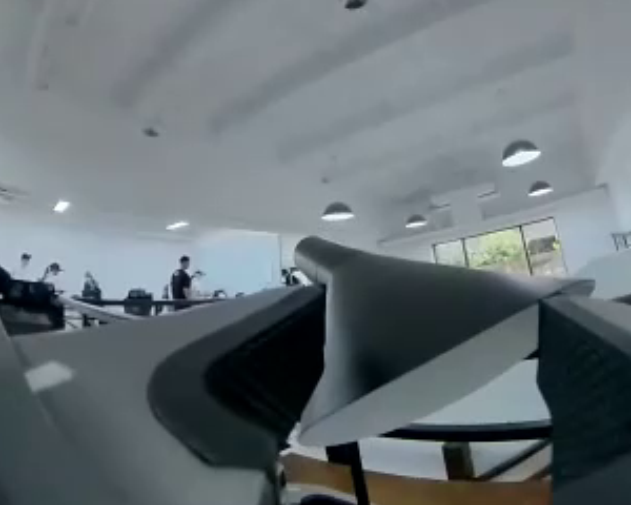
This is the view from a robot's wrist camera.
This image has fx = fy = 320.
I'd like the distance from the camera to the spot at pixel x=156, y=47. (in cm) Approx. 317.6 centimeters
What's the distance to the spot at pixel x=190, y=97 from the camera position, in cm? Approx. 418.1 centimeters
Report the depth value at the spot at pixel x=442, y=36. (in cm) Approx. 280.8 centimeters
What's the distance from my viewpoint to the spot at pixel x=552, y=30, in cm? Approx. 240.3 centimeters
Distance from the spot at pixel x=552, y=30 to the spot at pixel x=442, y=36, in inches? Approx. 57.4 inches
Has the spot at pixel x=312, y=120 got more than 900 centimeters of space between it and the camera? No
